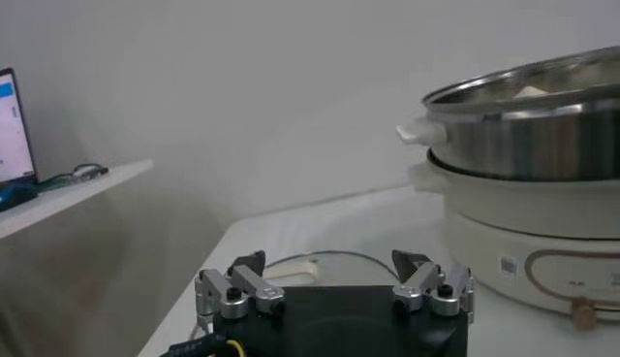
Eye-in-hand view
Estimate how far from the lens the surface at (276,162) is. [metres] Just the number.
0.744

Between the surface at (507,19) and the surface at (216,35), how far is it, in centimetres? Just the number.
59.1

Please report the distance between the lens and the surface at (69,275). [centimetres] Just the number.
87.2

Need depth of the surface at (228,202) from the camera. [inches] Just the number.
30.7

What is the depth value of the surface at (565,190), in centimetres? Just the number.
26.0

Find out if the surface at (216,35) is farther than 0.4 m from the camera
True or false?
true

